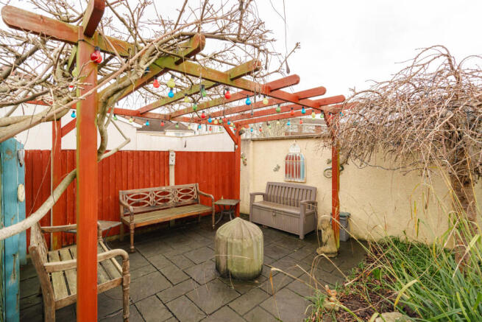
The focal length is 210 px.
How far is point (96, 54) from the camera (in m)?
1.19
